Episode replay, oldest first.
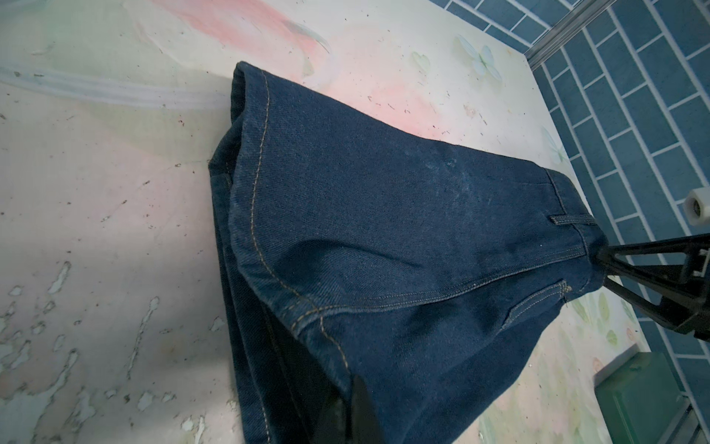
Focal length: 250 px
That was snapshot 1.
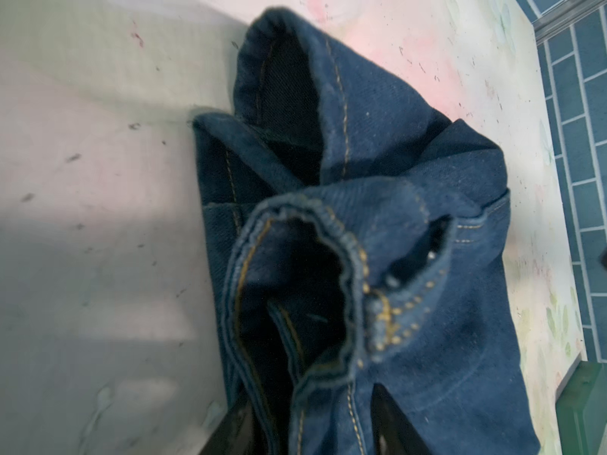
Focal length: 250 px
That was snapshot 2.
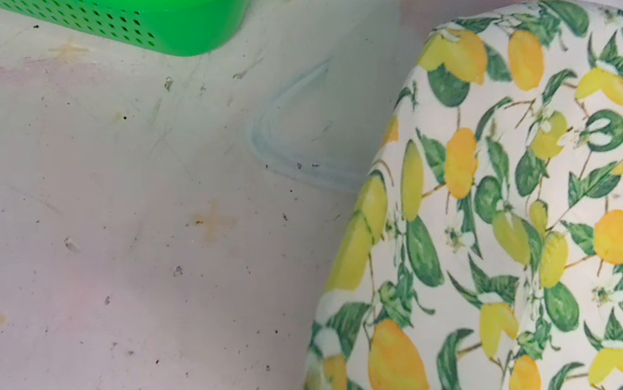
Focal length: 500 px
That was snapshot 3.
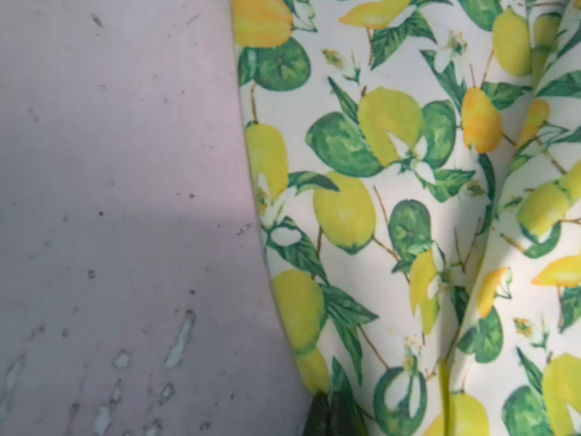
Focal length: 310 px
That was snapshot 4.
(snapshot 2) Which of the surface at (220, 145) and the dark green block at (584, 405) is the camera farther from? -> dark green block at (584, 405)
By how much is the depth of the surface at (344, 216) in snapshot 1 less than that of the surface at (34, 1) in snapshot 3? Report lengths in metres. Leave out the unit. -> 0.083
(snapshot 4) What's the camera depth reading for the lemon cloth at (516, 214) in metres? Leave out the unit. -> 0.098
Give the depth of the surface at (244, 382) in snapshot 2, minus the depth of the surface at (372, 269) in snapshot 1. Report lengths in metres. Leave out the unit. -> -0.092
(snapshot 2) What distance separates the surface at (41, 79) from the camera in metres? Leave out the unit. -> 0.086
